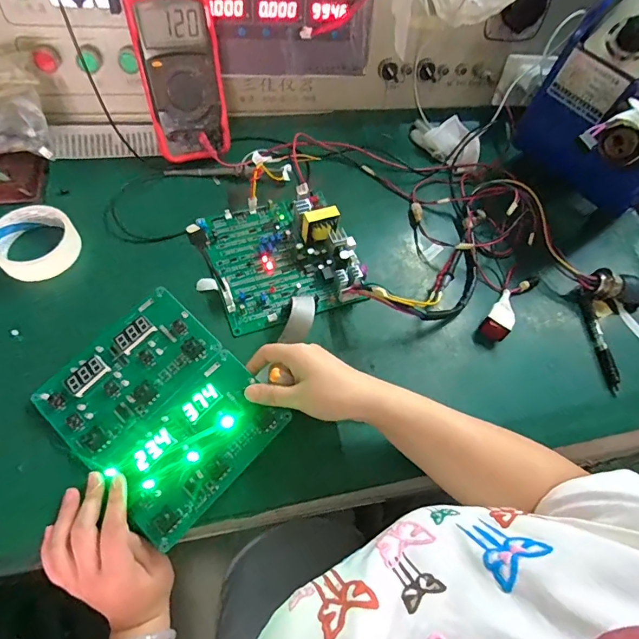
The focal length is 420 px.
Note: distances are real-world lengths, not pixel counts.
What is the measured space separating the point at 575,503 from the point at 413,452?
131 millimetres

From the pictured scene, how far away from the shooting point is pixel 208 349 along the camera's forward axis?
432mm

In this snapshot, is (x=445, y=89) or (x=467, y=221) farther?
(x=445, y=89)

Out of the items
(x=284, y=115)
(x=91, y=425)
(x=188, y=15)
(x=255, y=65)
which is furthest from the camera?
(x=284, y=115)

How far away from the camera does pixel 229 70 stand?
57.7 centimetres

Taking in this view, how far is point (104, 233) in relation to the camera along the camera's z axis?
0.523m

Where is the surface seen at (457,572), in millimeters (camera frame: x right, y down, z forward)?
(89, 164, 271)

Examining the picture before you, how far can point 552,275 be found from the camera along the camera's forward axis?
0.558 metres

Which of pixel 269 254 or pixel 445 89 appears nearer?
pixel 269 254

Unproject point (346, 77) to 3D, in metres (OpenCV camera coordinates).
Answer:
(0.040, -0.351, 0.609)

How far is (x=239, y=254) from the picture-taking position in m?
0.529

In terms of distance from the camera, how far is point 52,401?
410 mm

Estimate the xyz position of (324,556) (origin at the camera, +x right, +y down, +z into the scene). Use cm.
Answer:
(0.6, 32.3, 57.2)

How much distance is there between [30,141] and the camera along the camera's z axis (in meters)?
0.524

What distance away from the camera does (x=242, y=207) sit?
563 millimetres

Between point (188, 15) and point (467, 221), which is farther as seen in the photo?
point (467, 221)

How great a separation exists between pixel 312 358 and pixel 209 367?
4.41 inches

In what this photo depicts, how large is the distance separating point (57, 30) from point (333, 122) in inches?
14.64

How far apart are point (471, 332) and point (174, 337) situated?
1.146 feet

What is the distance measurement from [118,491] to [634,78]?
0.675 meters

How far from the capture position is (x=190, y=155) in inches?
22.78

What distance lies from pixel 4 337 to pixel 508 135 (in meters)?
0.721

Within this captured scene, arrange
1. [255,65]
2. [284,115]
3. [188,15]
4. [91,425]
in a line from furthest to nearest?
1. [284,115]
2. [255,65]
3. [188,15]
4. [91,425]
